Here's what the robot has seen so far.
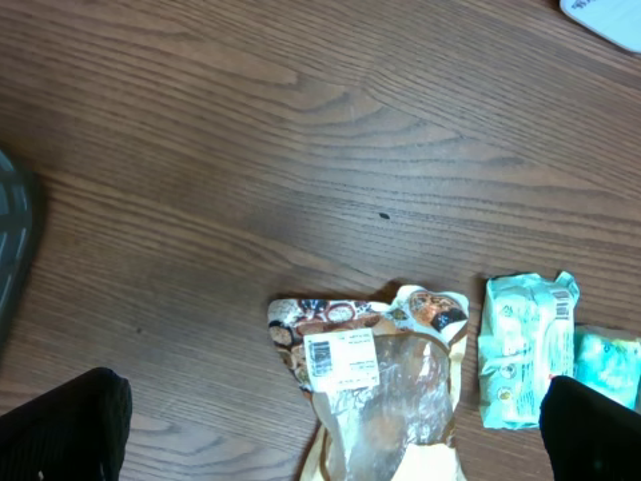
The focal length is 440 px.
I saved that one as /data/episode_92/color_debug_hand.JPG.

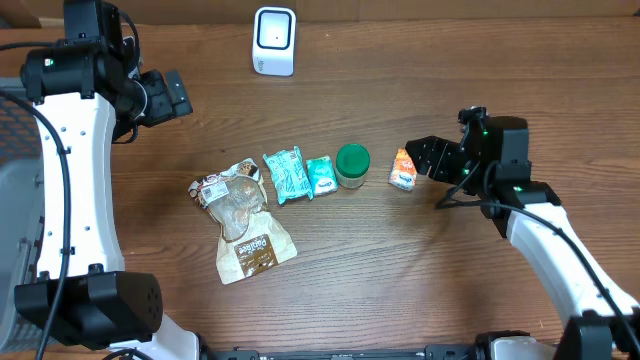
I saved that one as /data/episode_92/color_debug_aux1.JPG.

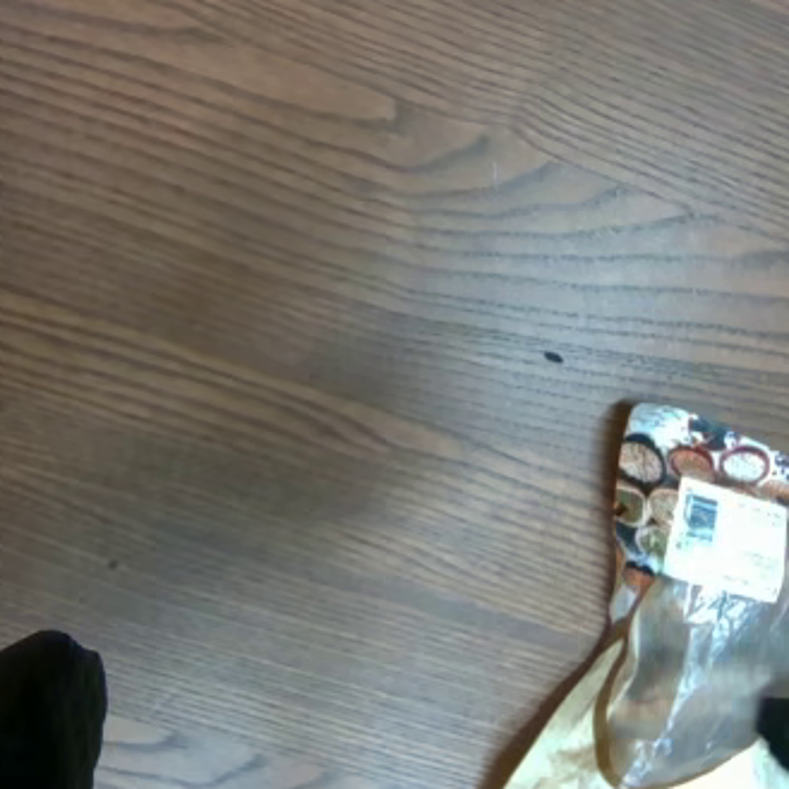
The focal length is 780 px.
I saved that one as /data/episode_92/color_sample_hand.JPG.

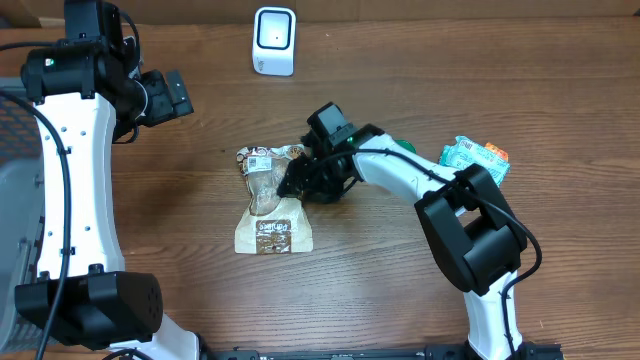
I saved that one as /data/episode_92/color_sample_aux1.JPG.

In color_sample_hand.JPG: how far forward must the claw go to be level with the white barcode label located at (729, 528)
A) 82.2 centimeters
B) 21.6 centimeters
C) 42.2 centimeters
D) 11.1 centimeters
B
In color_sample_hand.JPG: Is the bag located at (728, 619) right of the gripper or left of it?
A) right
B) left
A
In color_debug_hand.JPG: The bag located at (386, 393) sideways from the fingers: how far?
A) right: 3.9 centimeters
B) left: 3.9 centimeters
A
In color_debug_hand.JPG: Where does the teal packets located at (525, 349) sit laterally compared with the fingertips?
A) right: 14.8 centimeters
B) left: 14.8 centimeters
A
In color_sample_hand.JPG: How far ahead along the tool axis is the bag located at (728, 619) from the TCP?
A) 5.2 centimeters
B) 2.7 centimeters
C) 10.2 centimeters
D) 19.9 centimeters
D
